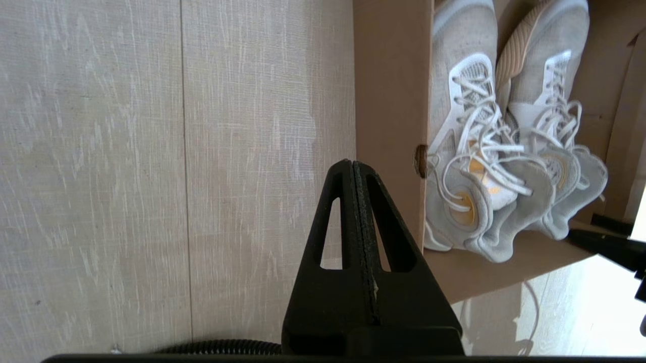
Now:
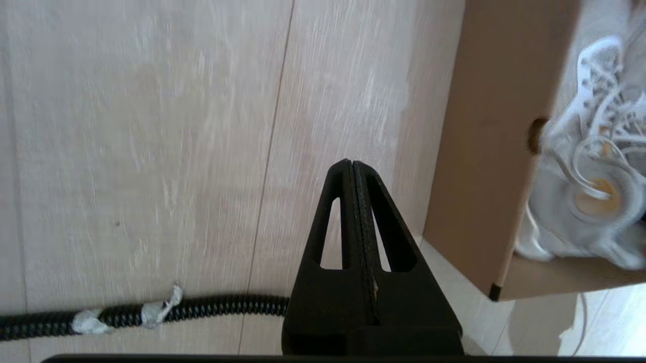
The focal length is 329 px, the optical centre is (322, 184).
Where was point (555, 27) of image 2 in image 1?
[421, 63]
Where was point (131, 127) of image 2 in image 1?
[35, 206]
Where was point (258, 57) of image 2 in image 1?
[157, 118]
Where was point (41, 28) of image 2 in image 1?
out of view
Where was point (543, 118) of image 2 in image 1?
[424, 143]
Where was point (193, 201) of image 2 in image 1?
[116, 265]
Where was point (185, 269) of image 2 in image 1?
[122, 331]
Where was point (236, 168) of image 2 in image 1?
[156, 226]
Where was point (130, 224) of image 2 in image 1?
[53, 299]
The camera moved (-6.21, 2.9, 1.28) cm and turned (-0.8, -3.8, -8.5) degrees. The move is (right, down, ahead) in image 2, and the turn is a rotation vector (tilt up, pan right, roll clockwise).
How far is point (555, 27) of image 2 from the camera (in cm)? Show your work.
Same point in image 1: (421, 63)
Lens distortion: small
With the camera's turn undone = (421, 63) rotated by (0.8, 3.8, 8.5) degrees = (464, 73)
Shift in x = 464 - 555 = -91 px
Pixels from centre = 464 - 322 = 142 px
Depth = (focal length * move right - pixels from centre * move ahead) / shift = (329 * (-6.21) - 142 * 1.28) / (-91) = (-2043.09 - 181.76) / (-91) = -2224.85 / (-91) = 24.4 cm
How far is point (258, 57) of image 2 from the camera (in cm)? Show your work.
Same point in image 1: (157, 118)
Lens distortion: small
With the camera's turn undone = (157, 118) rotated by (0.8, 3.8, 8.5) degrees = (194, 94)
Shift in x = 194 - 258 = -64 px
Pixels from centre = 194 - 322 = -128 px
Depth = (focal length * move right - pixels from centre * move ahead) / shift = (329 * (-6.21) - (-128) * 1.28) / (-64) = (-2043.09 - (-163.84)) / (-64) = -1879.25 / (-64) = 29.4 cm
